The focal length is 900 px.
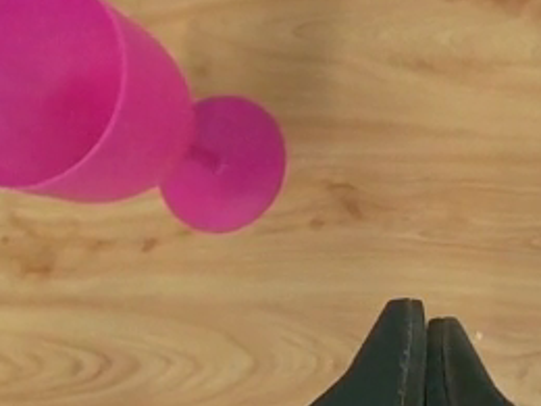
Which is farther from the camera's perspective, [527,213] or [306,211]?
[306,211]

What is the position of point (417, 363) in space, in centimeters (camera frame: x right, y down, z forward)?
(1.9, 2.1, 11.4)

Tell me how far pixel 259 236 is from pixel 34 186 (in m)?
0.164

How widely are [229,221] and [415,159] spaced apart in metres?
0.105

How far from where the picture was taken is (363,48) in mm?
476

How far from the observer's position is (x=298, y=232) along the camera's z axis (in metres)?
0.474

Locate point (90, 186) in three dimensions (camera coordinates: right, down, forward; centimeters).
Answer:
(-6.6, -0.6, 35.6)

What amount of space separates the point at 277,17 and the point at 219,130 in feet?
0.227

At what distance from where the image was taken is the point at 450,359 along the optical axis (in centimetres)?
11.5

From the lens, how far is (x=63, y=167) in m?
0.397

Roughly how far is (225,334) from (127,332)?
2.25 inches

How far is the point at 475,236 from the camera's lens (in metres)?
0.437

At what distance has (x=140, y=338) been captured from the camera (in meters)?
0.499

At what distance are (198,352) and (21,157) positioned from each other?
6.09 inches

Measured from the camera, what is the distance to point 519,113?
0.438m

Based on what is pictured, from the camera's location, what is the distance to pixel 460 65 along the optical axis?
45.4 cm

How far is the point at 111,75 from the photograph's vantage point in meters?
0.421

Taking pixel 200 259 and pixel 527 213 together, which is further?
pixel 200 259

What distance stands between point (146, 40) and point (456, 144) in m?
0.167

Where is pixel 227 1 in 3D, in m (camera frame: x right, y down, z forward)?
(-0.021, -0.112, 0.512)
